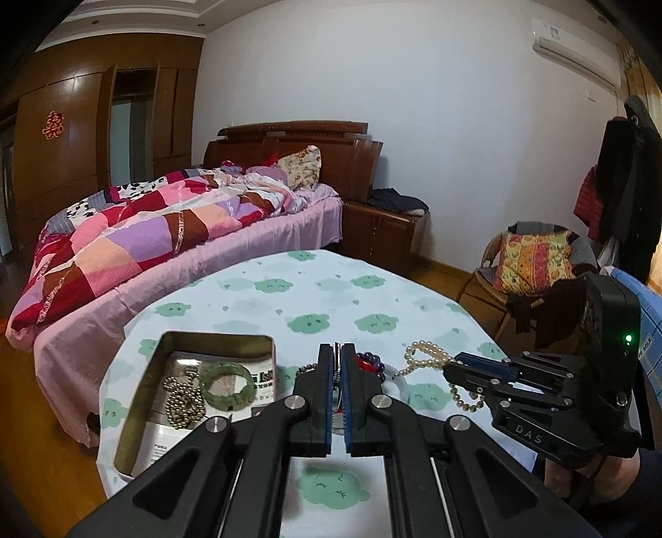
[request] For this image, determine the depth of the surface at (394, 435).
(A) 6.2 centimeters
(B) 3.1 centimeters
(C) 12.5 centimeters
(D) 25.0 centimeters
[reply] (A) 6.2 centimeters
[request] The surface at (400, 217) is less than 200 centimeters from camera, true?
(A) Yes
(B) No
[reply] (A) Yes
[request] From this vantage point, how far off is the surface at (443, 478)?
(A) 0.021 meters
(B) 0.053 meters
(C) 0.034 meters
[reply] (B) 0.053 meters
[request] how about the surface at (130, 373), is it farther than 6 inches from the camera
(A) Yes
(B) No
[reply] (A) Yes
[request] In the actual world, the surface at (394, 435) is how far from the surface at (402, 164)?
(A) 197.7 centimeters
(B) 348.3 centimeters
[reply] (A) 197.7 centimeters
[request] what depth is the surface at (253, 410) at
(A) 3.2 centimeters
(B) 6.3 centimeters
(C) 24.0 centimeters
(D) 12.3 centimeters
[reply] (C) 24.0 centimeters
